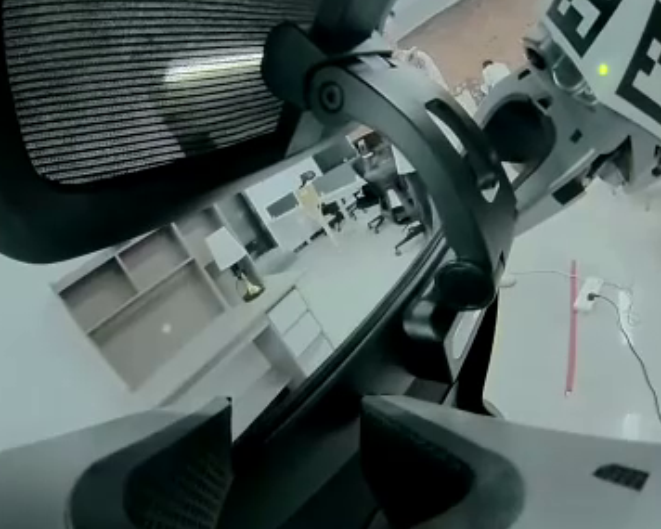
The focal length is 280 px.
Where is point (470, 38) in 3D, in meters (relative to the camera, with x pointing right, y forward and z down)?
(2.479, 3.812, -3.837)

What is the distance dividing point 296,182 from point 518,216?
17.068ft

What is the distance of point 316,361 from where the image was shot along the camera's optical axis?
1.409m

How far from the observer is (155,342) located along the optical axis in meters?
1.192

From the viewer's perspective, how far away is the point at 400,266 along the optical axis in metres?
2.534

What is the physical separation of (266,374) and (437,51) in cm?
578.4

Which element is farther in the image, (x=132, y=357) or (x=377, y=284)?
(x=377, y=284)

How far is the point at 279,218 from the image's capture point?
4891 mm

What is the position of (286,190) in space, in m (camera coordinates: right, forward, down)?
(-0.784, 4.967, -1.365)

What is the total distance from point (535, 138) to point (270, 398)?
1563 mm

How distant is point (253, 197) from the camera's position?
4.575m

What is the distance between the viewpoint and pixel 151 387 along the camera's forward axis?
991mm

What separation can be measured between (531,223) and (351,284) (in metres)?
2.547

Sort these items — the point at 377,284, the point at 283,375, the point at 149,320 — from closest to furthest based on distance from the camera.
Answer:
the point at 149,320
the point at 283,375
the point at 377,284

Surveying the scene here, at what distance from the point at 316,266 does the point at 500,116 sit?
3.495 metres

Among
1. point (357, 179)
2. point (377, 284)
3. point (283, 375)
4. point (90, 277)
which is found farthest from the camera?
point (357, 179)

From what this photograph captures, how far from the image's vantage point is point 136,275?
112.7 cm

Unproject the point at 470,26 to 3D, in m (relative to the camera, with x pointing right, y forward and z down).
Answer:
(2.466, 3.696, -3.992)

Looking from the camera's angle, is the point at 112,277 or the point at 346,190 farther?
the point at 346,190

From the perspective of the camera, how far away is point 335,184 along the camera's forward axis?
3455 mm

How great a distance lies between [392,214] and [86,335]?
2341mm

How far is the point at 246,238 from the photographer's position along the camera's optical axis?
4.735 metres
